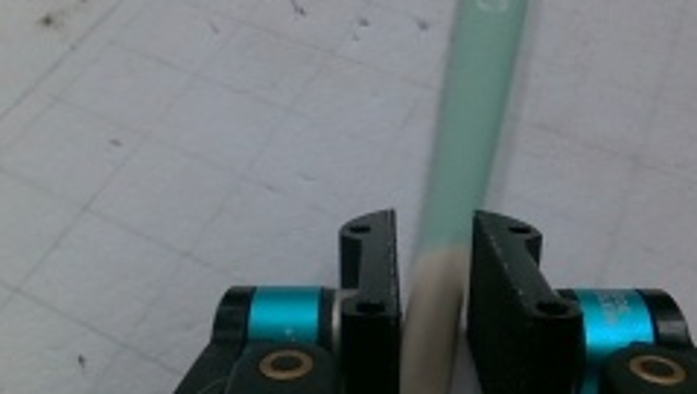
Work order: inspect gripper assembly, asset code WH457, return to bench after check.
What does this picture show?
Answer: A black gripper with bright blue parts is positioned around a long, thin object that is pale green at one end and beige at the other, on a whitish surface with faint lines.
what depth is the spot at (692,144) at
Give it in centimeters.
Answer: 13.4
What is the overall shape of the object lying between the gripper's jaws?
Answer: Long and slender
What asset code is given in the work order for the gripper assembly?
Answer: WH457
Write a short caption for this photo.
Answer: Gripper jaws straddle a slim two-tone object on a pale, lined surface.
